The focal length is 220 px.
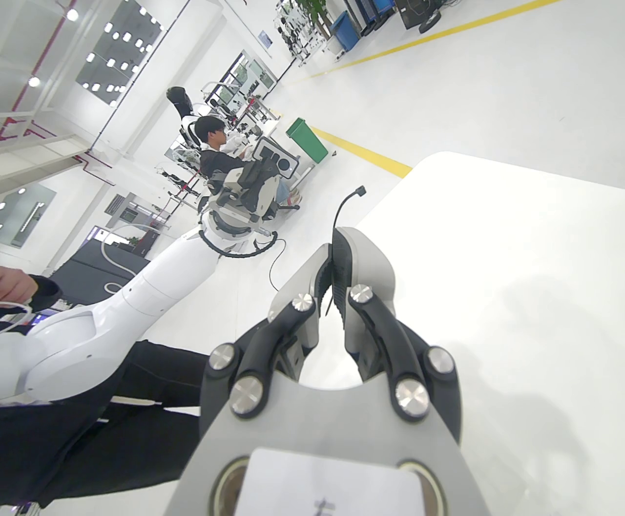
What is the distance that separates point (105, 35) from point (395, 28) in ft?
20.255

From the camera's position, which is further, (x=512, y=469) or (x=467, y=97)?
(x=467, y=97)

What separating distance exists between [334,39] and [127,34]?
4.659 metres

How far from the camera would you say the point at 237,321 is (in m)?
2.080

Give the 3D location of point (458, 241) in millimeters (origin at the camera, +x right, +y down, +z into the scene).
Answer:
(209, 1, 356)

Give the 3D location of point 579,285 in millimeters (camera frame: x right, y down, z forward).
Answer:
(274, 49, 239)

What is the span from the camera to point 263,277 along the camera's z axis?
218.1 centimetres

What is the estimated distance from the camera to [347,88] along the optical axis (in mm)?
3342

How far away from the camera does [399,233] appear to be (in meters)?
0.447

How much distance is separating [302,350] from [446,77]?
8.015ft

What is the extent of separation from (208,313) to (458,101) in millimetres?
3145

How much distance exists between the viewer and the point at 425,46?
7.782ft

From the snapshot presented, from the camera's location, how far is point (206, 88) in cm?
567.4

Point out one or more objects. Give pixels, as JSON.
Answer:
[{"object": "thin black zip tie", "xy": [361, 191]}]

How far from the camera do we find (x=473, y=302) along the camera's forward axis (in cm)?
29.7

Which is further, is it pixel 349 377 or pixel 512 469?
pixel 349 377

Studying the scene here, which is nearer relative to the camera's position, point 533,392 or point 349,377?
point 533,392

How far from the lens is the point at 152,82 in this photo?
5307 millimetres
